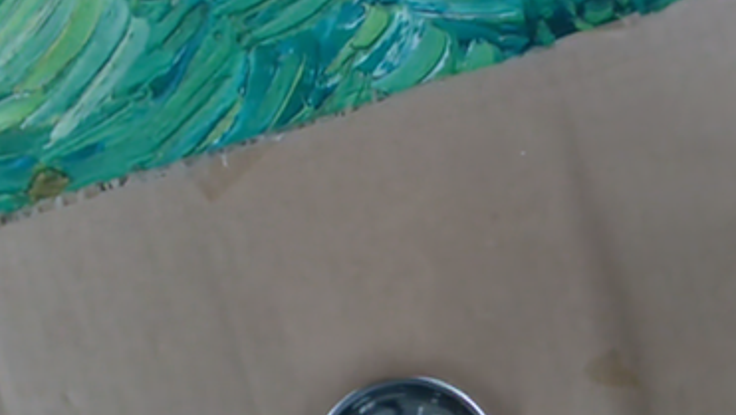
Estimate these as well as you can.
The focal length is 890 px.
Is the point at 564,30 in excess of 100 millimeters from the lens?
Yep.

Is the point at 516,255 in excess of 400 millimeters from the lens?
Nope.

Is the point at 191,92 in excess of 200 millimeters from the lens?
Yep.

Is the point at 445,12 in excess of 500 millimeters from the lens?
Nope.

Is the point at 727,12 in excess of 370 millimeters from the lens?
Nope.

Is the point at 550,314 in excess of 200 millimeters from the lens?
Yep.

